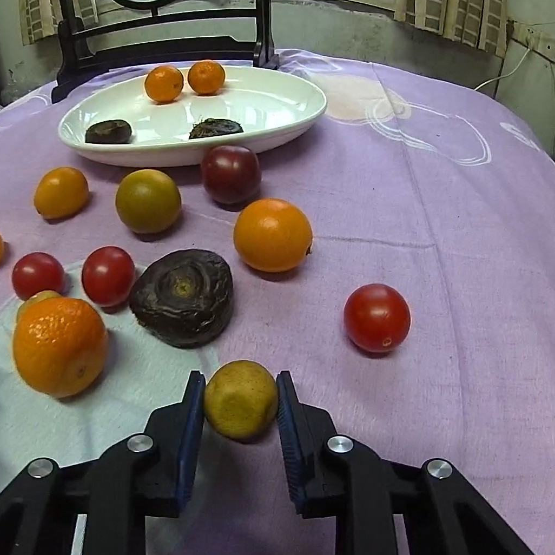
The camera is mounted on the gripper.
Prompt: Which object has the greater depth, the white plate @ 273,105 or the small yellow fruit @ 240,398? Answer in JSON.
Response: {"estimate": "white plate"}

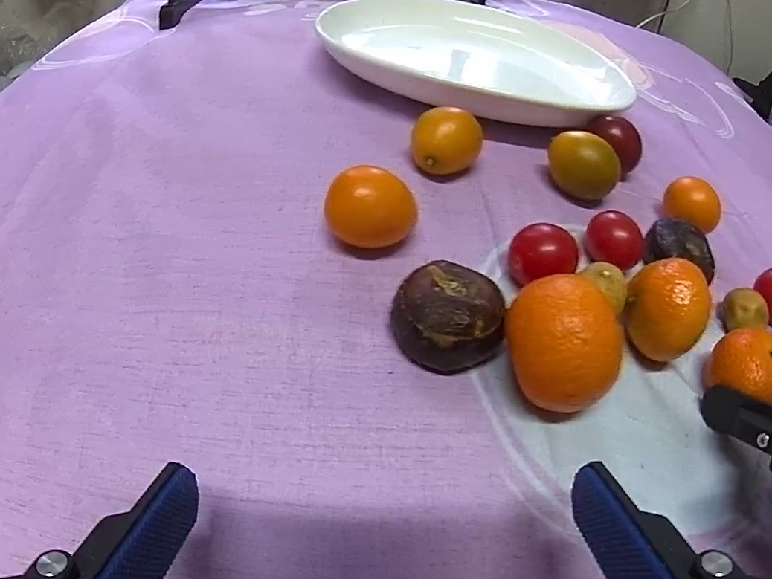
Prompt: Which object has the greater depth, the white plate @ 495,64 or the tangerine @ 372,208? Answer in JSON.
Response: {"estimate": "white plate"}

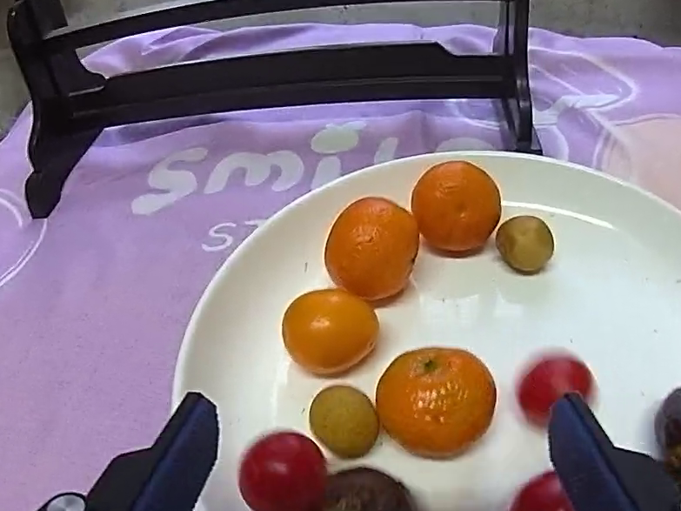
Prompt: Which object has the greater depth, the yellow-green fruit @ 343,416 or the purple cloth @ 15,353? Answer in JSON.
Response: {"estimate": "purple cloth"}

